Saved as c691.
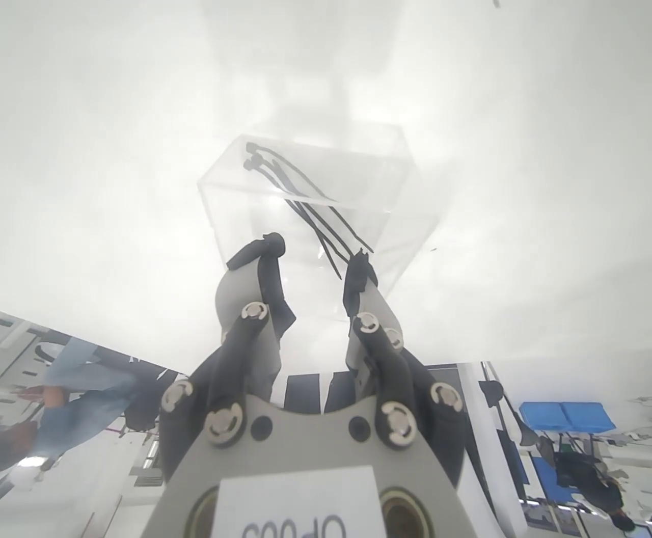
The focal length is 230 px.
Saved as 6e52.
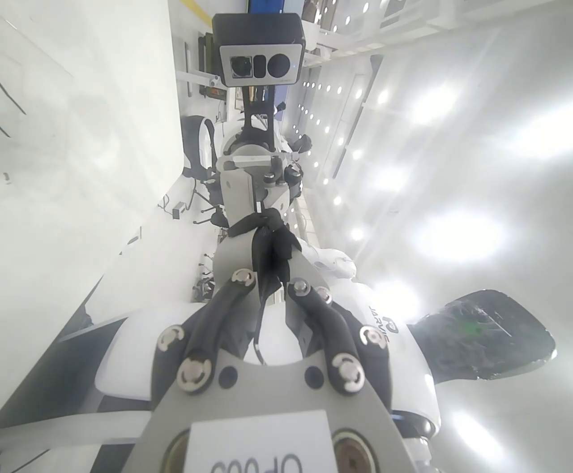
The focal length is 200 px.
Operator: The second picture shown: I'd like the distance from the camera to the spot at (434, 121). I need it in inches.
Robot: The scene depth at the spot at (434, 121) is 162.5 inches.
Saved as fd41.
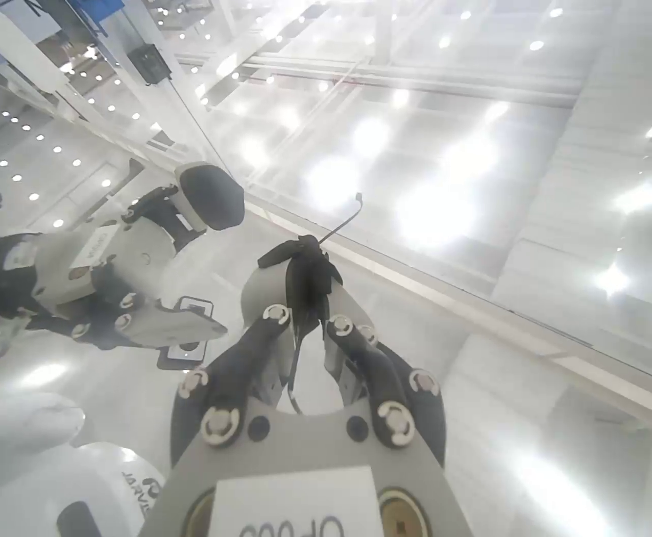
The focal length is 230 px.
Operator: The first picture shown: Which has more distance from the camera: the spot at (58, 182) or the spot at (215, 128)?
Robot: As for the spot at (215, 128) and the spot at (58, 182), the farther away is the spot at (58, 182).
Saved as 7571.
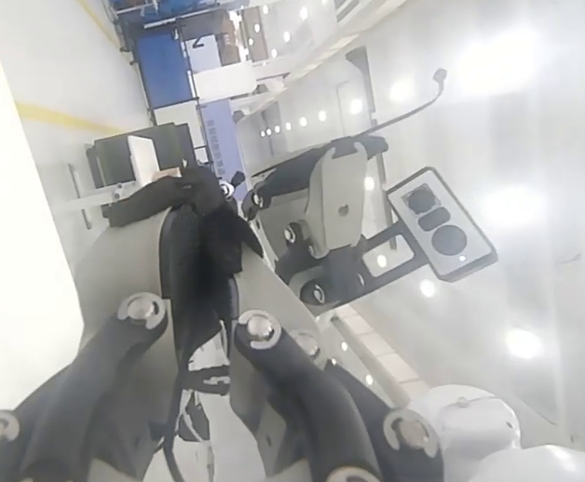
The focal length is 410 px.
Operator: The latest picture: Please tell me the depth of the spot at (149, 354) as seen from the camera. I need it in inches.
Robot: The camera sees the spot at (149, 354) at a depth of 3.5 inches.
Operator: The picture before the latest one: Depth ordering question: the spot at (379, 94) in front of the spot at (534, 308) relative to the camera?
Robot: no
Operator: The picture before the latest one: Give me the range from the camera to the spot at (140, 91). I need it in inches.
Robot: Seen from the camera, the spot at (140, 91) lies at a depth of 169.9 inches.
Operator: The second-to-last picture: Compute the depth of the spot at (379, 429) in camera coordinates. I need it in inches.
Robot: The range from the camera to the spot at (379, 429) is 2.4 inches.
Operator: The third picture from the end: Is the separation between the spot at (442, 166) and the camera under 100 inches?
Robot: no
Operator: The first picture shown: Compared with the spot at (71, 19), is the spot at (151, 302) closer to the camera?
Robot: no
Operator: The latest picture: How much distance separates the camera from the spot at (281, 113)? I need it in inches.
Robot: The spot at (281, 113) sits 279.0 inches from the camera.
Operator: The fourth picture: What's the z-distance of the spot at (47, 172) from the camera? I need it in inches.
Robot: The camera is separated from the spot at (47, 172) by 87.0 inches.
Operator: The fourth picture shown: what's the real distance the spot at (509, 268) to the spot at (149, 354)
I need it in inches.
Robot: The Euclidean distance from the spot at (509, 268) to the spot at (149, 354) measures 228.8 inches.
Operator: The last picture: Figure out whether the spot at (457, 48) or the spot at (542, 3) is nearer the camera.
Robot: In the comparison between the spot at (542, 3) and the spot at (457, 48), the closer to the camera is the spot at (542, 3).
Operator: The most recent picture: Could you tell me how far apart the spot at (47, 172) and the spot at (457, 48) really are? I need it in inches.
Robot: Between the spot at (47, 172) and the spot at (457, 48), the distance is 194.6 inches.
